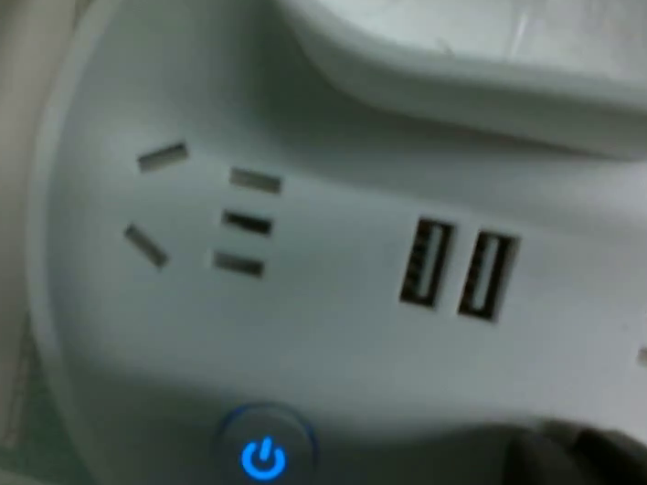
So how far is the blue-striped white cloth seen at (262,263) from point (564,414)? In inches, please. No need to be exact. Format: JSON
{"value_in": null}
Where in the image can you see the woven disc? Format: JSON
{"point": null}
